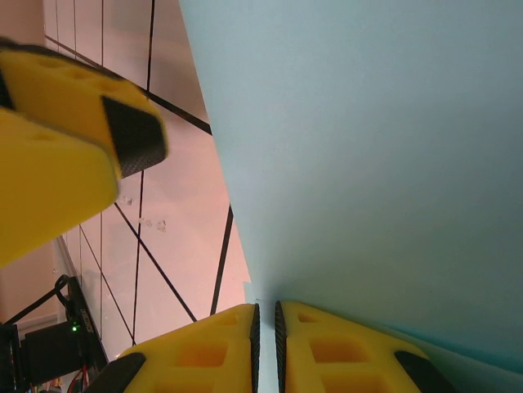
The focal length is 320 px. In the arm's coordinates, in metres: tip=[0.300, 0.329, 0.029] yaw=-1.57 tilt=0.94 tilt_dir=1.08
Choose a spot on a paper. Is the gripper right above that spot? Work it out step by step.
Paper: pixel (368, 164)
Where the gripper would land: (303, 306)
Offset right in the picture ≈ 0.025 m
Offset up in the picture ≈ 0.044 m
Picture right, in the arm's axes = (cos(yaw), sin(yaw)) = (cos(-1.57), sin(-1.57)) = (0.001, -1.000)
Picture up, in the arm's axes = (-sin(yaw), cos(yaw)) = (1.000, 0.001)
Move = offset right * picture right + offset up * picture up = 0.025 * (0.001, -1.000) + 0.044 * (1.000, 0.001) = (0.044, -0.025) m
Target = tip + move = (0.300, 0.329) + (0.044, -0.025) = (0.344, 0.304) m
Length of the move = sqrt(0.044^2 + (-0.025)^2) = 0.051 m
Lined up (within 0.02 m)? 0.051 >= 0.02, so no
